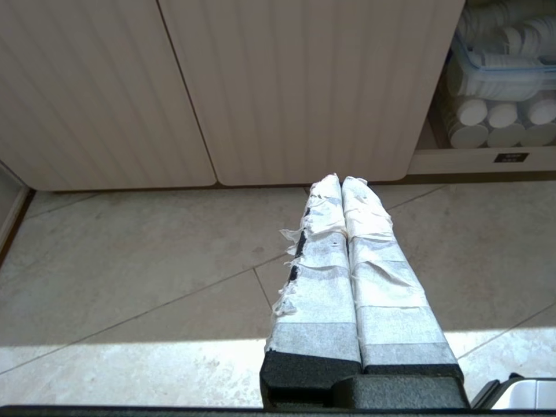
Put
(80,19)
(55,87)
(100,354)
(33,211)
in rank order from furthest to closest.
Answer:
(33,211), (100,354), (55,87), (80,19)

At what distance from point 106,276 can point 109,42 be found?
457 mm

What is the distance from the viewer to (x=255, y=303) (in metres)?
0.74

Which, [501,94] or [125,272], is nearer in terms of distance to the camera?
[501,94]

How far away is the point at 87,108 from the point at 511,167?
85.6 cm

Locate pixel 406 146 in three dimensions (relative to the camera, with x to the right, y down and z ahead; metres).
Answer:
(0.255, -0.121, 0.728)

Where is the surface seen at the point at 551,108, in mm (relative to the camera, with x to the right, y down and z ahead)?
(550, -203, 714)

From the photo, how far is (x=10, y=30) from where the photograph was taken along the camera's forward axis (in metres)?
0.55

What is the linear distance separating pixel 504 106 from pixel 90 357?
0.92m

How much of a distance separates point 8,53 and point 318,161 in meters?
0.52

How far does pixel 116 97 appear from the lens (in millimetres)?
638

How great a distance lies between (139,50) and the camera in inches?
22.22

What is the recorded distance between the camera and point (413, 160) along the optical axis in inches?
31.41

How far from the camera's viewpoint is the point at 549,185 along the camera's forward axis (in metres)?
0.85

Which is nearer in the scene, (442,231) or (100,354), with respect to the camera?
(100,354)

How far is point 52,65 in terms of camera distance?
0.59 metres

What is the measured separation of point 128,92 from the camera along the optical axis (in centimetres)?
63.0

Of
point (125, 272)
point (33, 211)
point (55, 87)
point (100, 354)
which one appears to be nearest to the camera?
point (55, 87)

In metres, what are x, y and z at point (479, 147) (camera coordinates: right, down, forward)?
(0.456, -0.136, 0.816)

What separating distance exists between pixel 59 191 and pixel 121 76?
45.3cm

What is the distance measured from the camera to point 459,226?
2.653 feet

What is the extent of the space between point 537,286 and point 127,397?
0.80 meters

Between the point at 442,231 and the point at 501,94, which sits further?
the point at 442,231
